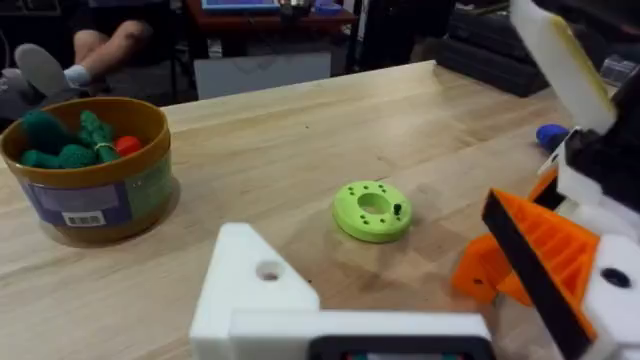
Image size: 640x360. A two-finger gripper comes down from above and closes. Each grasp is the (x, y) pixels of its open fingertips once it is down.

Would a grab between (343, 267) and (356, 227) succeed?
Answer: No

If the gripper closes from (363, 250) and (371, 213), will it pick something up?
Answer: Yes

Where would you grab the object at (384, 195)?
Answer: [[373, 211], [417, 220]]

